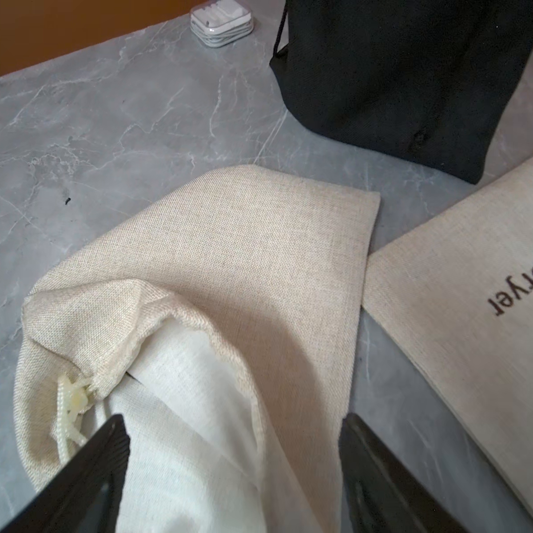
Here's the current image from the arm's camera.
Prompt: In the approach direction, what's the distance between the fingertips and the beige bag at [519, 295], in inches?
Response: The beige bag at [519, 295] is 3.5 inches ahead.

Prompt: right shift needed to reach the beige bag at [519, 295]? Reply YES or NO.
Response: YES

